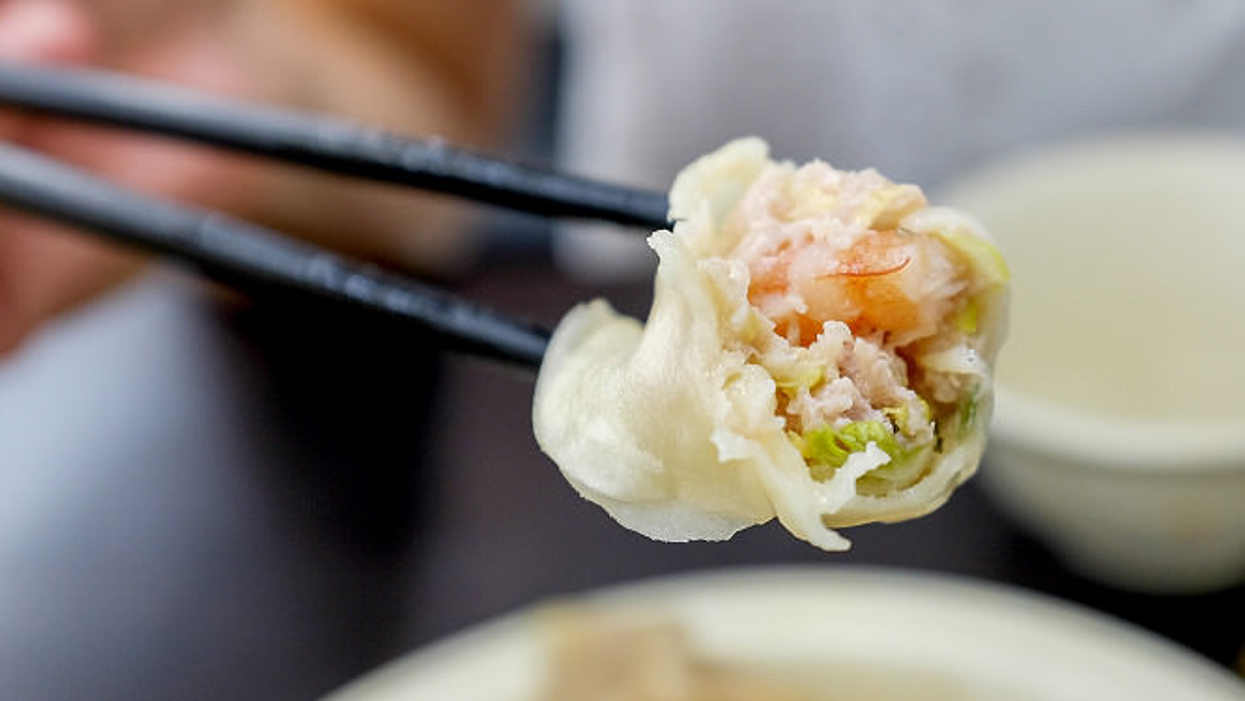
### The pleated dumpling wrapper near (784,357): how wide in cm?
Approximately 4.3 cm

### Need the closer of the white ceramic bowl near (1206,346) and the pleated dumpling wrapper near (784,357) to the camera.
The pleated dumpling wrapper

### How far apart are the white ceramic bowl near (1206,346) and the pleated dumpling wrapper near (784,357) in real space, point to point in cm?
Approximately 17.5 cm

